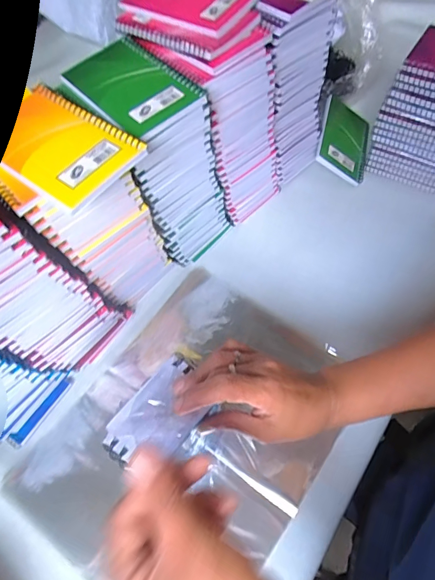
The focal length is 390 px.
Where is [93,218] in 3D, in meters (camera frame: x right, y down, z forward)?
(-0.111, -0.064, 0.350)

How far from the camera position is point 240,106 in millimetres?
409

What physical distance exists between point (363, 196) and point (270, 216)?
0.142 metres

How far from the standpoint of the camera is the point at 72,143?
0.313 meters

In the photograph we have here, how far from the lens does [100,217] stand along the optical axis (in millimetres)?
354

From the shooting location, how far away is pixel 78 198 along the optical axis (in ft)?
0.937

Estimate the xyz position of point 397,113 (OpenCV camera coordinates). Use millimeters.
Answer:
(226, -222, 492)

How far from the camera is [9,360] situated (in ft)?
1.231

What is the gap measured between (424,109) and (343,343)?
0.297m

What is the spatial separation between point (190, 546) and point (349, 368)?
20.0 centimetres

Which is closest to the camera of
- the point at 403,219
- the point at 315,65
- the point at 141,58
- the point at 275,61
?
the point at 141,58

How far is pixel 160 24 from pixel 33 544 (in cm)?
54.0

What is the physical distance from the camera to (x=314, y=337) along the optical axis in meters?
0.475

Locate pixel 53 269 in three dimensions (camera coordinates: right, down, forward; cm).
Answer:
(-13.9, -1.7, 33.2)

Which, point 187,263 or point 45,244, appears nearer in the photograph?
point 45,244

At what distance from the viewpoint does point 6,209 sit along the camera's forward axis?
0.295 metres

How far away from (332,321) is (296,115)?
269mm

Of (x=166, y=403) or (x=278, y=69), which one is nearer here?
(x=166, y=403)

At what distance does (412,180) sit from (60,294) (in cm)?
49.4

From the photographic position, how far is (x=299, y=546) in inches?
14.75

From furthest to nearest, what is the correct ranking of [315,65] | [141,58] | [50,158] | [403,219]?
1. [403,219]
2. [315,65]
3. [141,58]
4. [50,158]

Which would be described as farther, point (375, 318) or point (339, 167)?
point (339, 167)

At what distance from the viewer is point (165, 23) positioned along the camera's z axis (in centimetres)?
39.6
